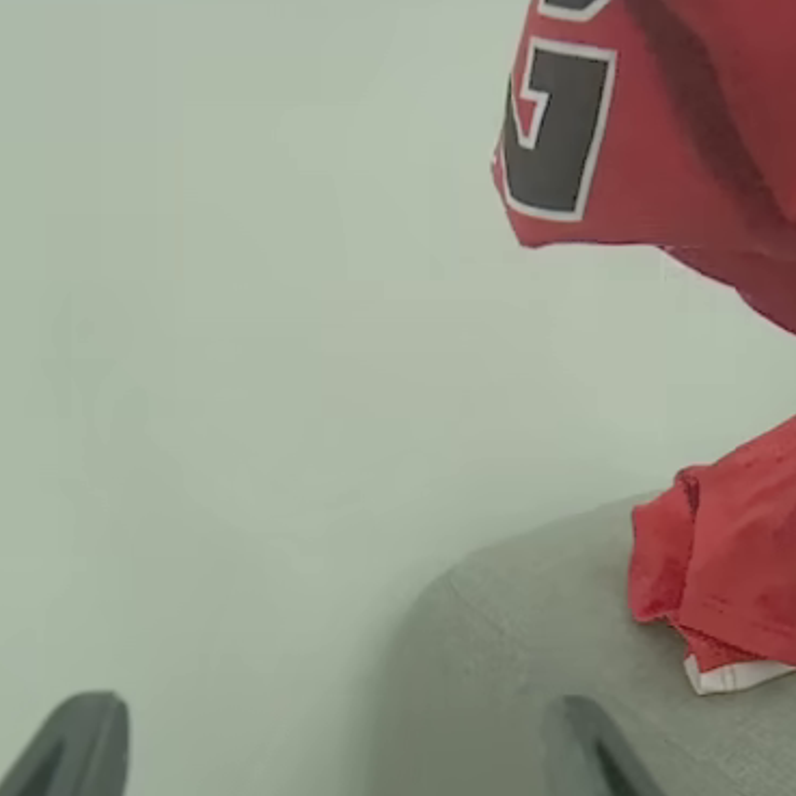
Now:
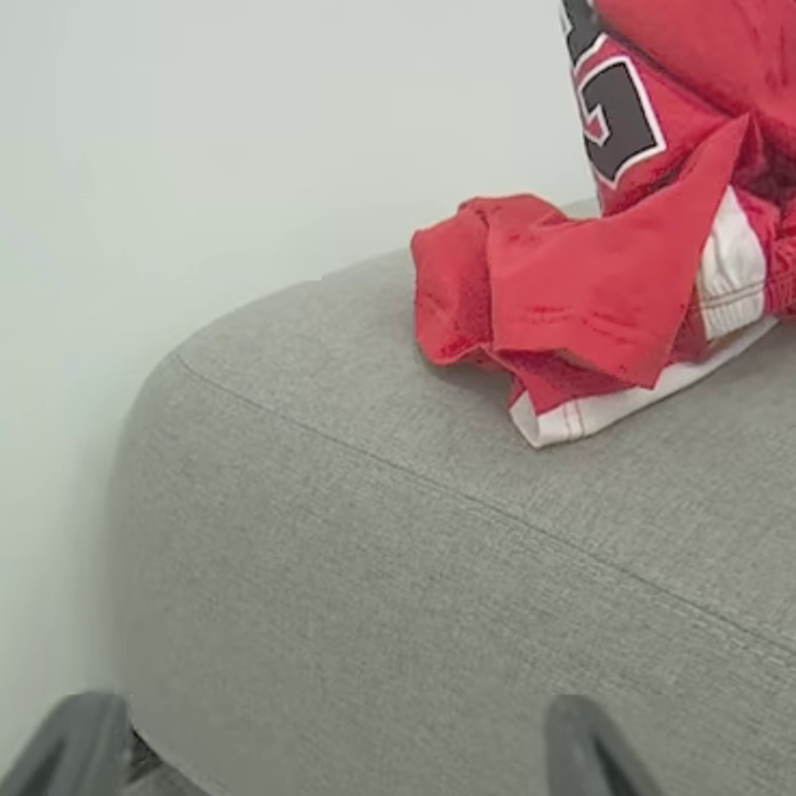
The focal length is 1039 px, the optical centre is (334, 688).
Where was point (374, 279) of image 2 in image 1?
[598, 535]
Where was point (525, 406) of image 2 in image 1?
[693, 664]
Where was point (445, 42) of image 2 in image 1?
[692, 337]
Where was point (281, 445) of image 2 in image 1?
[510, 664]
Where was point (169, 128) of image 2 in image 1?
[460, 411]
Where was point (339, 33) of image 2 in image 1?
[602, 337]
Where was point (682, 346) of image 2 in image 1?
out of view
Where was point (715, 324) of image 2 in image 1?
out of view
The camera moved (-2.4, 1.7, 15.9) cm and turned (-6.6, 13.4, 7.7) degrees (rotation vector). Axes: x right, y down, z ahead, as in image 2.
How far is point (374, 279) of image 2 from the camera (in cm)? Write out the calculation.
In image 1: (598, 535)
Lens distortion: small
Without the rotation = (598, 535) rotated by (6.6, -13.4, -7.7) degrees = (323, 398)
Parallax in y = 398 - 279 = 119 px
Pixels from centre = 398 - 688 = -290 px
Depth = (focal length * move down - pixels from centre * move ahead) / parallax = (1039 * 1.7 - (-290) * 15.9) / 119 = (1766.3 - (-4611)) / 119 = 6377.3 / 119 = 53.6 cm
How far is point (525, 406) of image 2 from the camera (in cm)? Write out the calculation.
In image 1: (693, 664)
Lens distortion: small
Without the rotation = (693, 664) rotated by (6.6, -13.4, -7.7) degrees = (426, 517)
Parallax in y = 517 - 406 = 111 px
Pixels from centre = 517 - 688 = -171 px
Depth = (focal length * move down - pixels from centre * move ahead) / parallax = (1039 * 1.7 - (-171) * 15.9) / 111 = (1766.3 - (-2718.9)) / 111 = 4485.2 / 111 = 40.4 cm
